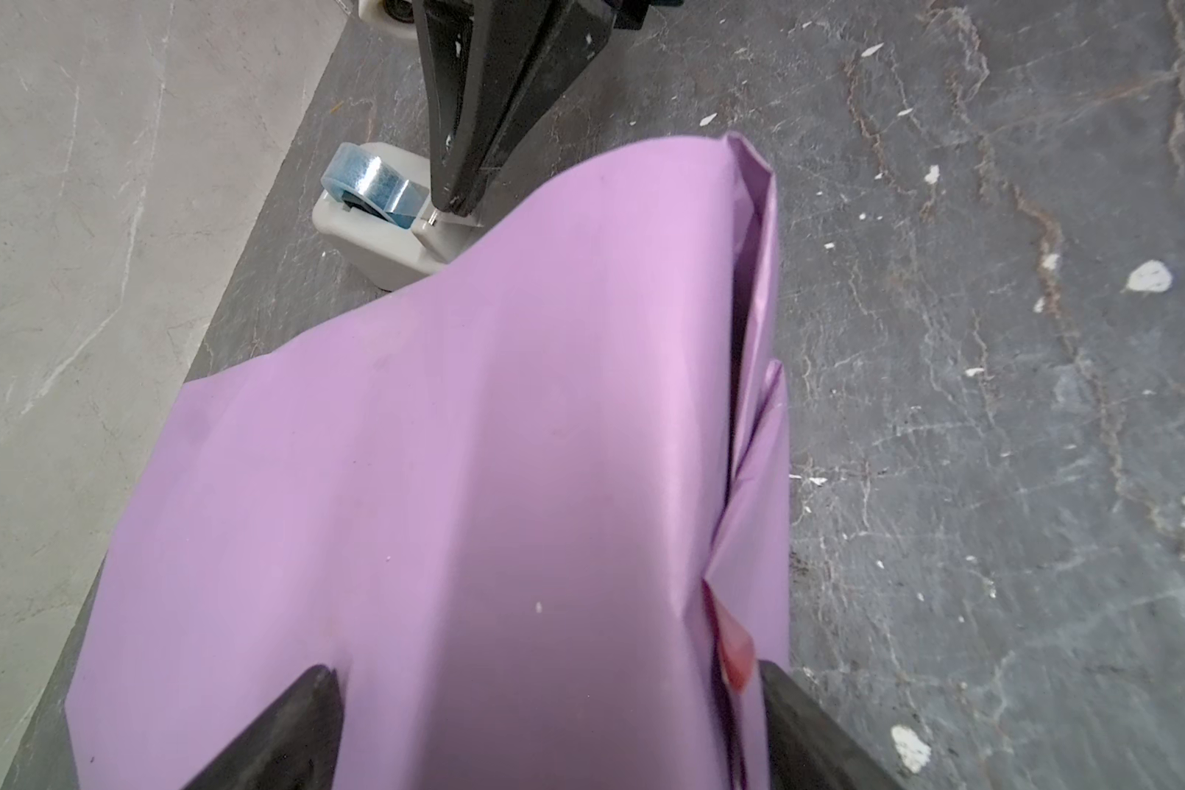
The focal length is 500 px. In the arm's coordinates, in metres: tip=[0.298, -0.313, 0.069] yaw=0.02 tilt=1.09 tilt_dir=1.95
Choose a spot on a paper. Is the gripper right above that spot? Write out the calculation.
Paper: at (485, 459)
Going straight down, the gripper lands at: (538, 705)
Offset right in the picture ≈ 0.005 m, after correcting for the viewing angle (in raw pixels, the point is left of the landing spot)
Offset up in the picture ≈ 0.038 m
Picture right, in the arm's axes = (cos(yaw), sin(yaw)) = (cos(0.02), sin(0.02)) = (1.000, 0.020)
Picture up, in the arm's axes = (-sin(yaw), cos(yaw)) = (-0.020, 1.000)
Move = offset right × picture right + offset up × picture up = 0.005 × (1.000, 0.020) + 0.038 × (-0.020, 1.000) = (0.004, 0.038) m
New position = tip + move = (0.298, -0.313) + (0.004, 0.038) = (0.302, -0.275) m
Length of the move = √(0.004² + 0.038²) = 0.038 m
Lined up (within 0.02 m)? 0.038 ≥ 0.02, so no
